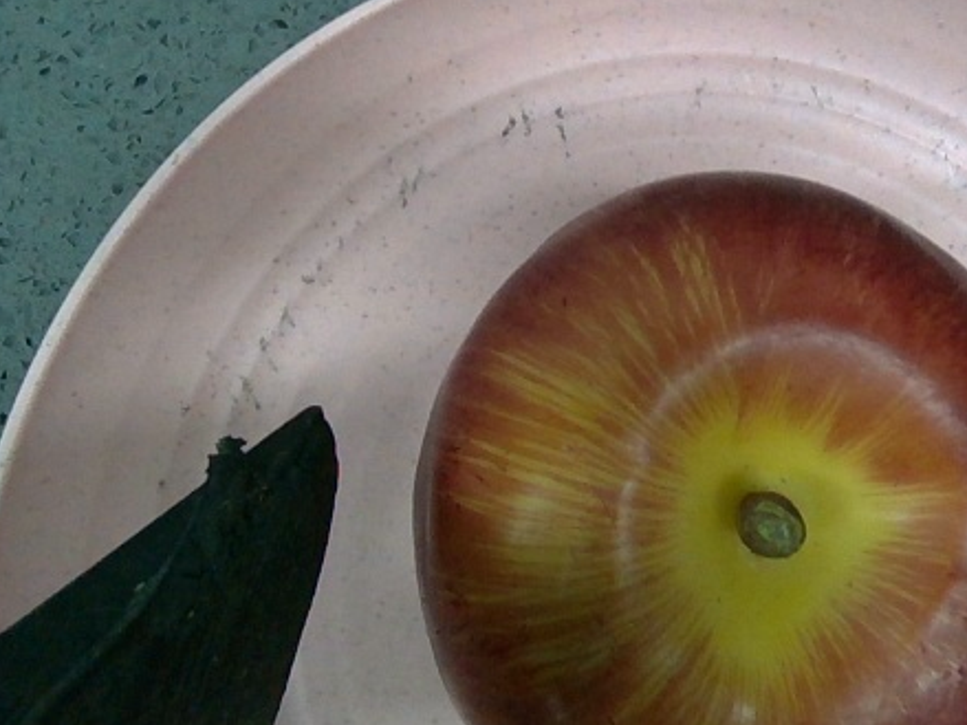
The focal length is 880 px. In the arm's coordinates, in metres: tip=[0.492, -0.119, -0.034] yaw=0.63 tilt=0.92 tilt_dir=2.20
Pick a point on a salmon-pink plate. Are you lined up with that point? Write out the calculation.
Salmon-pink plate: at (318, 247)
Spot straight below the gripper: (702, 444)
Error right in the image: about -0.062 m
Error up in the image: about 0.041 m
Image right, in the arm's axes = (cos(yaw), sin(yaw)) = (cos(0.63), sin(0.63)) = (0.808, 0.589)
Image up, in the arm's axes = (-sin(yaw), cos(yaw)) = (-0.589, 0.808)
Move = error right * image right + error up * image up = -0.062 * (0.808, 0.589) + 0.041 * (-0.589, 0.808) = (-0.074, -0.003) m
New position = tip + move = (0.492, -0.119) + (-0.074, -0.003) = (0.418, -0.122) m
Length of the move = sqrt((-0.074)^2 + (-0.003)^2) = 0.074 m
Lined up (within 0.02 m)? 0.074 >= 0.02, so no
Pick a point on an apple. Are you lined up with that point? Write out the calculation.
Apple: at (750, 534)
Spot straight below the gripper: (702, 444)
Error right in the image: about 0.002 m
Error up in the image: about -0.013 m
Image right, in the arm's axes = (cos(yaw), sin(yaw)) = (cos(0.63), sin(0.63)) = (0.808, 0.589)
Image up, in the arm's axes = (-sin(yaw), cos(yaw)) = (-0.589, 0.808)
Move = error right * image right + error up * image up = 0.002 * (0.808, 0.589) + (-0.013) * (-0.589, 0.808) = (0.009, -0.009) m
New position = tip + move = (0.492, -0.119) + (0.009, -0.009) = (0.501, -0.128) m
Length of the move = sqrt(0.009^2 + (-0.009)^2) = 0.013 m
Lined up (within 0.02 m)? 0.013 < 0.02, so yes
